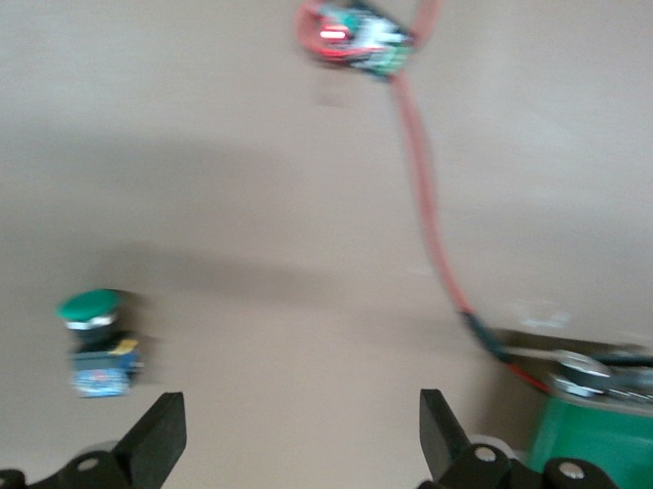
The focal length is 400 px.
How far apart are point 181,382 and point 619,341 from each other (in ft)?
1.227

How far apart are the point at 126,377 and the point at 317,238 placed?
18.5 cm

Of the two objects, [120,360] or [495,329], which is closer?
[120,360]

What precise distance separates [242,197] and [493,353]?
24.2cm

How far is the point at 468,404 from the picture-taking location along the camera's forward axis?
346 mm

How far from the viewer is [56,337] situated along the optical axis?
32.0 cm

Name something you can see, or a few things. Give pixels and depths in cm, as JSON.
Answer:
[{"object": "green button", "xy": [95, 342], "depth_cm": 29.5}]

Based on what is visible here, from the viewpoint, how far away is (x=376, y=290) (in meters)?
0.316

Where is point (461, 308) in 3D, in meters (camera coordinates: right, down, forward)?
(0.110, 0.052, 0.321)

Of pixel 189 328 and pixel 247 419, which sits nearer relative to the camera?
pixel 189 328

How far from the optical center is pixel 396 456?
0.359 metres

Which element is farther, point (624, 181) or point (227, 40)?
point (624, 181)

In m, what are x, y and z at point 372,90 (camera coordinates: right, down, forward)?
(0.032, -0.107, 0.277)

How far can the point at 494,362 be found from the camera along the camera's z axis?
335mm

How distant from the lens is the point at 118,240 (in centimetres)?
30.1

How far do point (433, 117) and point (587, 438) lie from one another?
9.91 inches

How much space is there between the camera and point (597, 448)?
0.909 feet

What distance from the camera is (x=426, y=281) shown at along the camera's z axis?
0.315 metres
